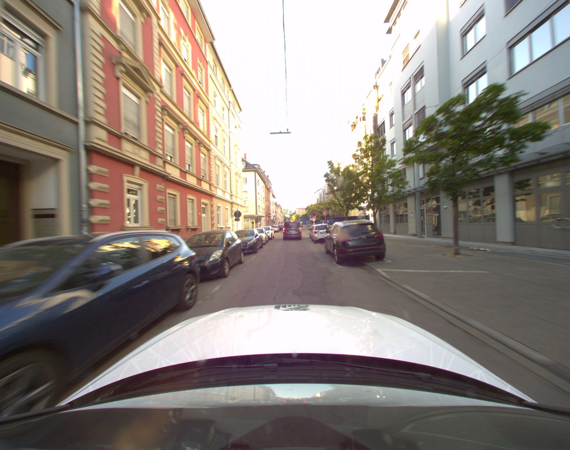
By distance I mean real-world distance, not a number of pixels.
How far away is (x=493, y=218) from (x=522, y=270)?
7.16 meters

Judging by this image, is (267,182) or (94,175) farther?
(267,182)

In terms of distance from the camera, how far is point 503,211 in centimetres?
1016

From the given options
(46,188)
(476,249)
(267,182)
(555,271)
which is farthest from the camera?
(267,182)

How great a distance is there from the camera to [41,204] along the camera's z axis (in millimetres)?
6121

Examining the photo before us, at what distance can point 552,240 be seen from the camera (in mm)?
8422

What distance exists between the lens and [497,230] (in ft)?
34.5

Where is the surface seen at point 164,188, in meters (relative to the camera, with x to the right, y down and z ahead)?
(-6.51, -1.82, 11.17)

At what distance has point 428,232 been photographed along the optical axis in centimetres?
1612

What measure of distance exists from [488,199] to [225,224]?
66.9 ft

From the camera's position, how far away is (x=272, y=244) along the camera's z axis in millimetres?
16923

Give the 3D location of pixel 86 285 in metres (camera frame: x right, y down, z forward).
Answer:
(-2.15, 0.64, 2.26)

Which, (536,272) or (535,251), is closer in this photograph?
(536,272)

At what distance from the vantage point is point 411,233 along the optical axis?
1803cm

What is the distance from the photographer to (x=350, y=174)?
15.9m

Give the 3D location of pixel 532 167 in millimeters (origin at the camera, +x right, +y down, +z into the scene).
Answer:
(10308, -2361, 9010)

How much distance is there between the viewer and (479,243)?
11056 mm

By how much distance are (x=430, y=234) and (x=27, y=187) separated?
67.2 feet

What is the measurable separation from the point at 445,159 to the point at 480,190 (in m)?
8.11

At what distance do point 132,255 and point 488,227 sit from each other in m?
15.1

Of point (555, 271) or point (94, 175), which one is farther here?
point (94, 175)

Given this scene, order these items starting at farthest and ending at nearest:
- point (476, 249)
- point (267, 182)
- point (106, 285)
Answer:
1. point (267, 182)
2. point (476, 249)
3. point (106, 285)

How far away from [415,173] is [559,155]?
8099mm
